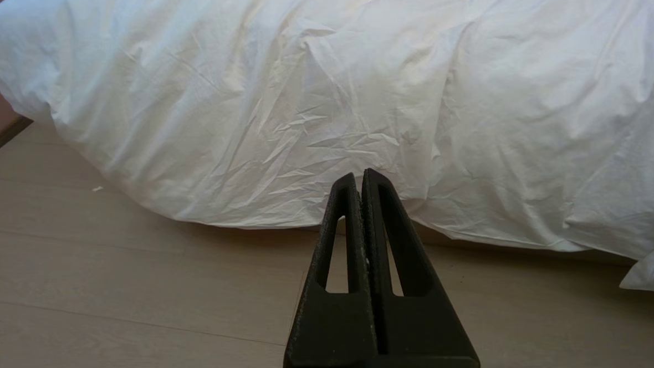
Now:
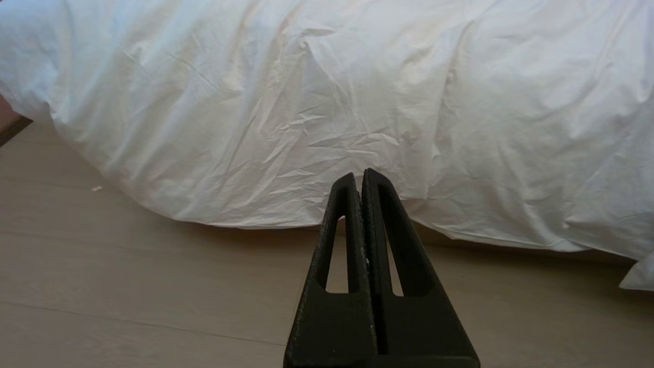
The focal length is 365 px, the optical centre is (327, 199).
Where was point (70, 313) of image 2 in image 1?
[71, 313]
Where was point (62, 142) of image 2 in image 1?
[63, 142]
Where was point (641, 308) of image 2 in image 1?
[641, 308]
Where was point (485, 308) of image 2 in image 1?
[485, 308]
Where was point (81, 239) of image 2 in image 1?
[82, 239]
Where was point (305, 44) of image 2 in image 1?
[305, 44]
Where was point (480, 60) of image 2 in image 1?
[480, 60]
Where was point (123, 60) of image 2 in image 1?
[124, 61]
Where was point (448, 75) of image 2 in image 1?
[448, 75]
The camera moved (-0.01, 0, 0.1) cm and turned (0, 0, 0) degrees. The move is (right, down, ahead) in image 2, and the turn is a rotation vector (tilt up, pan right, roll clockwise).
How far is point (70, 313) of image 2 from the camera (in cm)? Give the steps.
In image 1: (71, 313)
Lens distortion: small
With the camera's turn undone = (71, 313) rotated by (0, 0, 0) degrees = (71, 313)
Shift in x = 71 − 70 = 1 px, too small to triangulate
Depth by eye ≈ 88.2 cm
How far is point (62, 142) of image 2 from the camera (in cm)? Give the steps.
In image 1: (63, 142)
Lens distortion: small
With the camera's turn undone = (63, 142) rotated by (0, 0, 0) degrees = (63, 142)
Shift in x = 63 − 62 = 1 px, too small to triangulate
Depth by eye ≈ 134.6 cm
